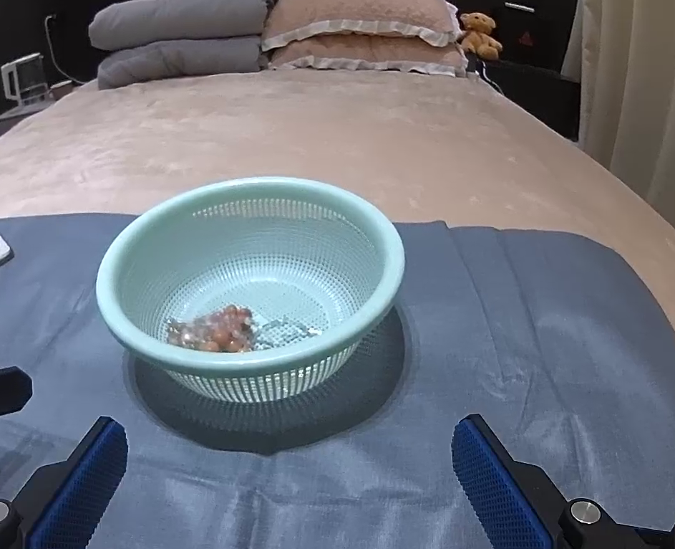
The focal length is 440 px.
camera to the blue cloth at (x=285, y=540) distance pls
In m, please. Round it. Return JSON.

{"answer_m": 0.20}

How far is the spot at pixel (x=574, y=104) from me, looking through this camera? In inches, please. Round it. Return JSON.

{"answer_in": 58}

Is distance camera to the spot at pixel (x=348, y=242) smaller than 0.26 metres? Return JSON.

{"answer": false}

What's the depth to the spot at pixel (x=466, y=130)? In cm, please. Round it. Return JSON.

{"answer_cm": 79}

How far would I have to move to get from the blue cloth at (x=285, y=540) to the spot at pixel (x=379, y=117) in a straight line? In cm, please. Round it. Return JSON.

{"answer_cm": 78}

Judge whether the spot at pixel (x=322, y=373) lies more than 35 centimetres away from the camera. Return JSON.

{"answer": false}

